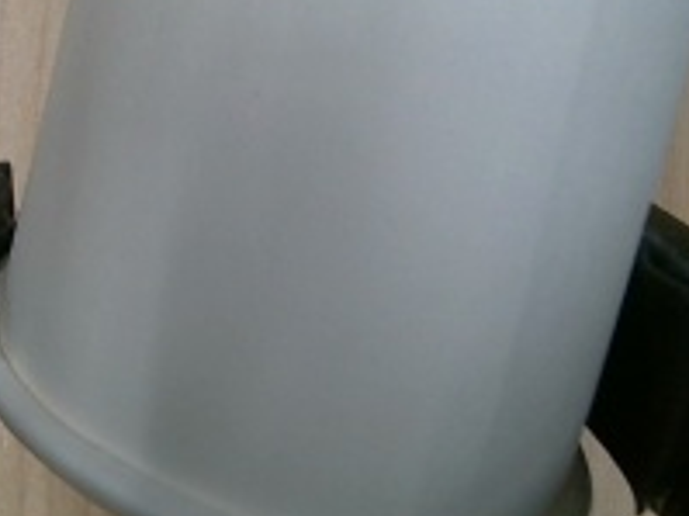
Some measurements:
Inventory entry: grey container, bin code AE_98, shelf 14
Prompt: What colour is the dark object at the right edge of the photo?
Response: It is black.

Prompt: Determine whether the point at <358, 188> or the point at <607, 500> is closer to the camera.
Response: point at <358, 188>

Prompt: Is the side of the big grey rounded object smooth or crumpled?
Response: Smooth

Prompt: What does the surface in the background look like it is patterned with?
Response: Light wood grain

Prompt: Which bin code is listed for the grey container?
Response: AE_98

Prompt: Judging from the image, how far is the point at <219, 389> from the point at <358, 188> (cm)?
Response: 1.7

